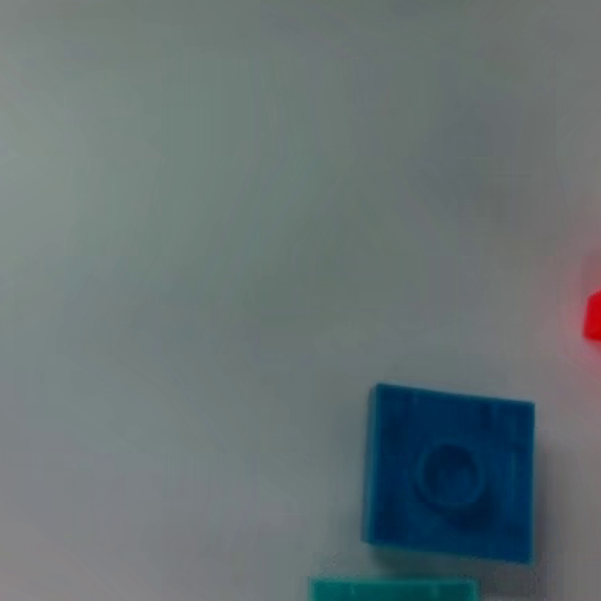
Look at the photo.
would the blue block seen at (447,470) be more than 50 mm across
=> no
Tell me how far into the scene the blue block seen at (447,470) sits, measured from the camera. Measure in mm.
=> 194
